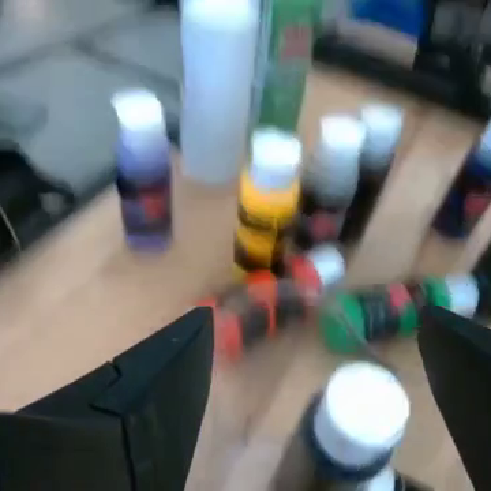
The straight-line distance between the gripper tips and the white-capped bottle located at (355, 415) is 0.05 m.
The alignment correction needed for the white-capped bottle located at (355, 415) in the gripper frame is 0.02 m right and 0.04 m down.
